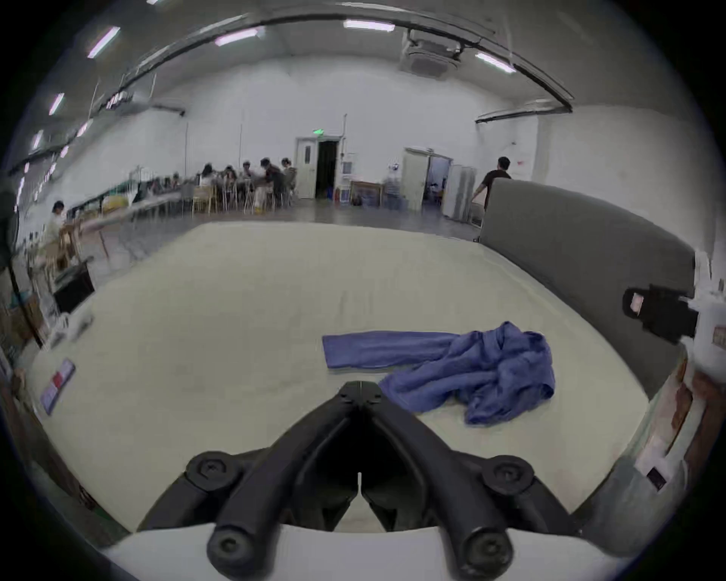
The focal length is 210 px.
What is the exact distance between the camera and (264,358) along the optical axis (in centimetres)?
34.5

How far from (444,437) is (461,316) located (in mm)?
351

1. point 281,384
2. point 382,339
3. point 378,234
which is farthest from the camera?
point 378,234

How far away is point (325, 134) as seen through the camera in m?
5.63

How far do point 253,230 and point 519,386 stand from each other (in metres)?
1.27

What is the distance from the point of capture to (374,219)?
15.296 ft

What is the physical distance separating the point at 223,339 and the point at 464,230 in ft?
19.52

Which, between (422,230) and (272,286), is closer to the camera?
(272,286)

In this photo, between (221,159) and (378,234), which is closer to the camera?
(378,234)

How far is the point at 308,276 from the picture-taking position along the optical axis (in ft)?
2.08

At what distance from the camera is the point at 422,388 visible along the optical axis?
31.8 centimetres

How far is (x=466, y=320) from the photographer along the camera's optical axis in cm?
52.0

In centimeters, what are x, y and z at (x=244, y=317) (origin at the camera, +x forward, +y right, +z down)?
(43.1, -26.4, 5.9)

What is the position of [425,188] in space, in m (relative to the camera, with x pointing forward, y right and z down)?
(7.191, 2.317, -3.813)

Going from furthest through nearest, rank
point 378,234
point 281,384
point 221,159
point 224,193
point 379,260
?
point 221,159 > point 224,193 > point 378,234 > point 379,260 > point 281,384

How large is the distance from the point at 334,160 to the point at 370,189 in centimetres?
166.7

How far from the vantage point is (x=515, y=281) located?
827 mm

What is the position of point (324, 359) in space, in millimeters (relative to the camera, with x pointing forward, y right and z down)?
(367, -68, 120)

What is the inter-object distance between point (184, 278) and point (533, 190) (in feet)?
5.36

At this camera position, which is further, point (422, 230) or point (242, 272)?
point (422, 230)

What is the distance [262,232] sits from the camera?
3.330ft

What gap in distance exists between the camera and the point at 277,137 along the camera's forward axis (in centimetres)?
545.3

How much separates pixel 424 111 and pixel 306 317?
8.15 m
